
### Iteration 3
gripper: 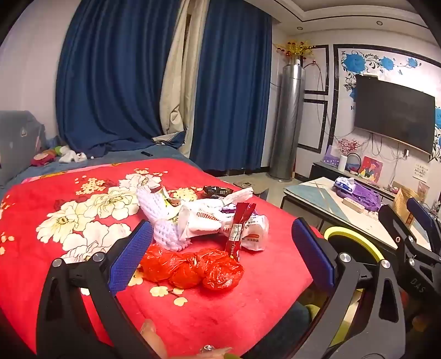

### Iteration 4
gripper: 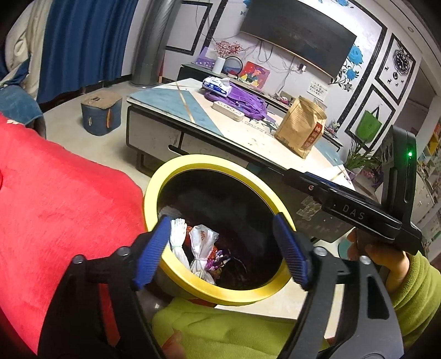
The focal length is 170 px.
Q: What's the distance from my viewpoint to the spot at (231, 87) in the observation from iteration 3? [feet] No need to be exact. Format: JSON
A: {"estimate_ft": 6}
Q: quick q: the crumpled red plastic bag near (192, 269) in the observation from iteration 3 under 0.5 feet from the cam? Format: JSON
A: {"estimate": false}
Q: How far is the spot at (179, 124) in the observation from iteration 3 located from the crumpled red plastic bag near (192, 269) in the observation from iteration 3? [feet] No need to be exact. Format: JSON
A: {"estimate_ft": 5}
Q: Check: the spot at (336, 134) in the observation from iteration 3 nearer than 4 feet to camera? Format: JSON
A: {"estimate": false}
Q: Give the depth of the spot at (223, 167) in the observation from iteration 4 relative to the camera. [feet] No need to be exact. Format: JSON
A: {"estimate_ft": 1}
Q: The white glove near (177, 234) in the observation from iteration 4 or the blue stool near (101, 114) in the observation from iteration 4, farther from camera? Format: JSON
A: {"estimate": "blue stool"}
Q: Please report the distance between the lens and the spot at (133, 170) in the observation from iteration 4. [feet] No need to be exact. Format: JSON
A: {"estimate_ft": 3}
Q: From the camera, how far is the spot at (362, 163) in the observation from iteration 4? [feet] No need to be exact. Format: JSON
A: {"estimate_ft": 5}
